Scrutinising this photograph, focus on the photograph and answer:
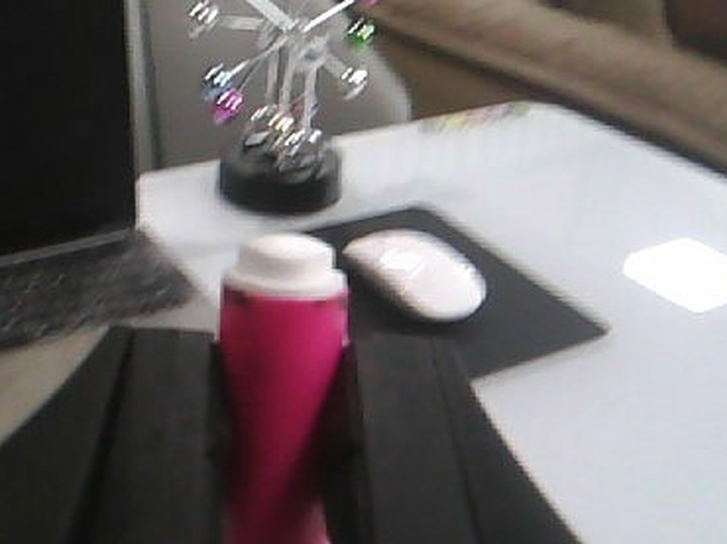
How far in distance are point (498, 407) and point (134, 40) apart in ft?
1.921

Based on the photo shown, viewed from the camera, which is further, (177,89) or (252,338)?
(177,89)

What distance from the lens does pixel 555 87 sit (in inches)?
59.04

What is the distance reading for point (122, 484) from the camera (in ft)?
0.287

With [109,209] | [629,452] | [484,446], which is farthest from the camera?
[109,209]

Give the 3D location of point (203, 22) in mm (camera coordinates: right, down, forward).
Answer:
(-117, -184, 691)

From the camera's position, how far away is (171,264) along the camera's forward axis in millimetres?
654

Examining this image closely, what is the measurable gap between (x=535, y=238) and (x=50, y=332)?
378mm

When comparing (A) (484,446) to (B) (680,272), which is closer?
(A) (484,446)

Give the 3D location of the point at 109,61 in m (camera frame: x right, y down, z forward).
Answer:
(-0.177, -0.146, 0.652)

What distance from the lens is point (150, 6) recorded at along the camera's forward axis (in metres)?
0.965

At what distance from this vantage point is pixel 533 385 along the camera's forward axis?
23.26 inches

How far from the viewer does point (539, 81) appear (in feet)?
4.965

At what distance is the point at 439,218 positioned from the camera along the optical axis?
2.547 feet

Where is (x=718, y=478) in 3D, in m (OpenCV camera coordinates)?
(0.184, 0.106, 0.537)

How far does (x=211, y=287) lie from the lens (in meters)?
0.654

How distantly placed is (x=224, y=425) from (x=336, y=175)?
68.2cm

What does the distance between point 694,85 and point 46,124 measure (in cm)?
102.3

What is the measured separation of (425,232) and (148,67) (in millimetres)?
387

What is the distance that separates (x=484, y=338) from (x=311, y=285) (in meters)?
0.526

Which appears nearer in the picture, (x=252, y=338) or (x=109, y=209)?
(x=252, y=338)

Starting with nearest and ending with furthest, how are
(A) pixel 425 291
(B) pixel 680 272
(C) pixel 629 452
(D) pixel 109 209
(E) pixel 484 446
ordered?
(E) pixel 484 446 → (C) pixel 629 452 → (A) pixel 425 291 → (D) pixel 109 209 → (B) pixel 680 272

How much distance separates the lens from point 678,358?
2.079 ft
